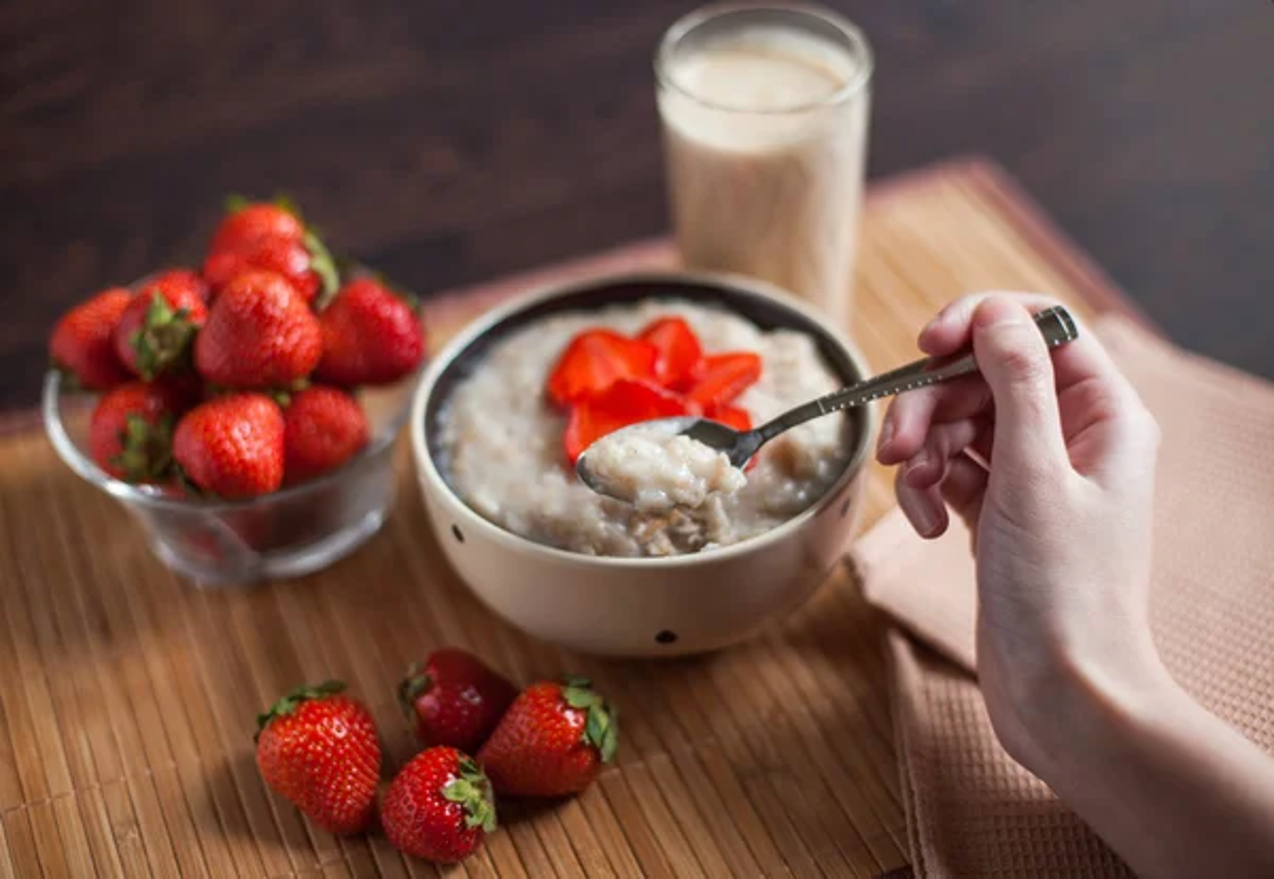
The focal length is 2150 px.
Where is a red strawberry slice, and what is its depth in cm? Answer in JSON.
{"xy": [618, 412], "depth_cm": 67.8}
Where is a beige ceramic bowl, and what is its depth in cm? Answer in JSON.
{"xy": [640, 584], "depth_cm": 63.8}
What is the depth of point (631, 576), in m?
0.636
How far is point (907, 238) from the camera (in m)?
0.858
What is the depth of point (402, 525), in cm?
74.6
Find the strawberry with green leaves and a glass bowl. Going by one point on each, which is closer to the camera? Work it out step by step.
Strawberry with green leaves: pixel (321, 756), depth ≈ 62.9 cm
Glass bowl: pixel (260, 519), depth ≈ 70.3 cm
Depths: 62.9 < 70.3
Closer to the camera: strawberry with green leaves
